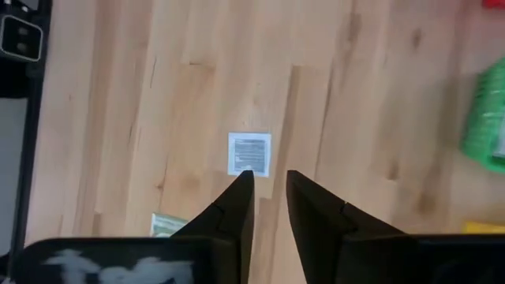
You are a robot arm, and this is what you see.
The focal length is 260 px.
(1) Measure how far the green basket near (483, 145) is from the gripper's fingertips. Tell me briefly.
Solution: The Euclidean distance from the gripper fingertips to the green basket near (483, 145) is 22.6 centimeters.
